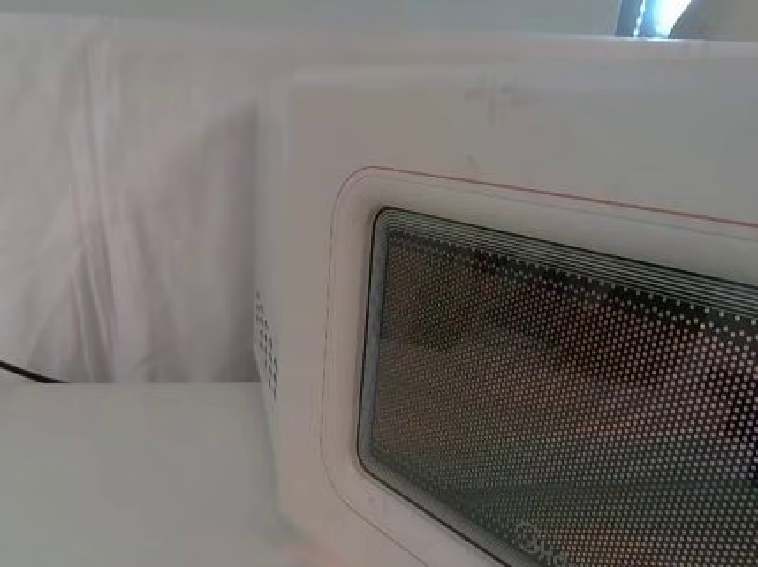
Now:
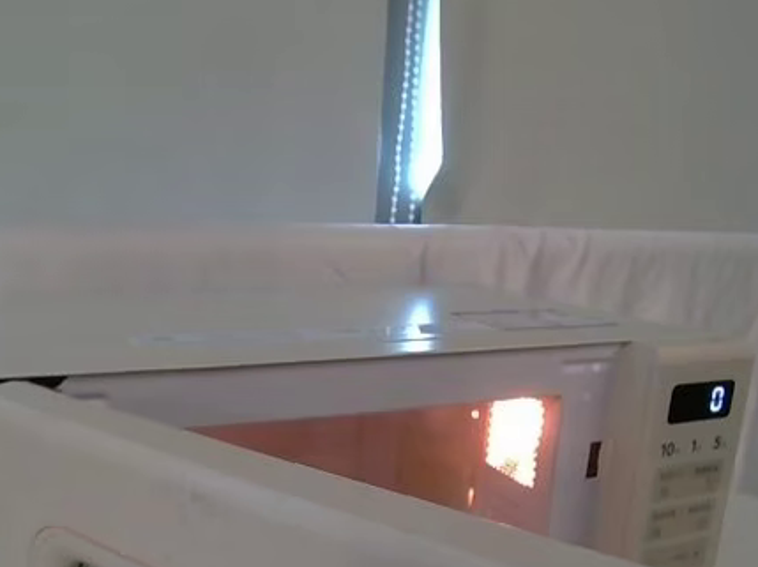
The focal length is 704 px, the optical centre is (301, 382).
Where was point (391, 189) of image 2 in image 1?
[634, 19]
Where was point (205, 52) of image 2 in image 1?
out of view
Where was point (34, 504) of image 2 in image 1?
[354, 152]
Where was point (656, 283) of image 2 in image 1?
out of view
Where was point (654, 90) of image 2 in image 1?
out of view
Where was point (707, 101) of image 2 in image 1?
out of view
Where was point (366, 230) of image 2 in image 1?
[614, 41]
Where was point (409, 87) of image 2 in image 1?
out of view
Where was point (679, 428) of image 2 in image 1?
out of view
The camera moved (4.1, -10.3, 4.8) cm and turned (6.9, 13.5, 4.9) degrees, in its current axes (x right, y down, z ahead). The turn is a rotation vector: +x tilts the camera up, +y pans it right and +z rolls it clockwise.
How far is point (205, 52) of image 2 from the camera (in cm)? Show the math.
In image 1: out of view, so can't triangulate
Depth: about 80.5 cm
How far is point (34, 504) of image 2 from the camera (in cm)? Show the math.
In image 1: (354, 152)
Lens distortion: small
Corrected for the turn = (354, 152) rotated by (-6.9, -13.5, -4.9) degrees = (172, 244)
Disparity in y = 244 - 504 = -260 px
Pixels from centre = 244 - 382 = -138 px
Depth = (focal length * move down - pixels from centre * move ahead) / disparity = (704 * (-10.3) - (-138) * 4.8) / (-260) = (-7251.2 - (-662.4)) / (-260) = -6588.8 / (-260) = 25.3 cm
